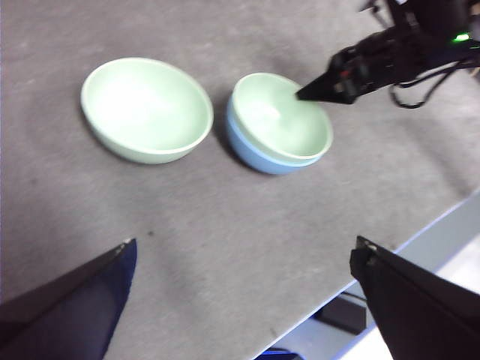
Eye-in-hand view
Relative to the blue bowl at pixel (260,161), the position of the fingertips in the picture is lower.
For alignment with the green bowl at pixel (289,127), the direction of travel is right.
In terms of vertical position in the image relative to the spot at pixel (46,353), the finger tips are further up.
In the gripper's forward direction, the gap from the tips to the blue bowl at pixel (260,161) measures 273 millimeters.
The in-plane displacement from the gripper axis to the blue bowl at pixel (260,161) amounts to 18 millimeters to the right and 49 millimeters down.
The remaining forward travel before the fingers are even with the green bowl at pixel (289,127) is 364 millimeters.
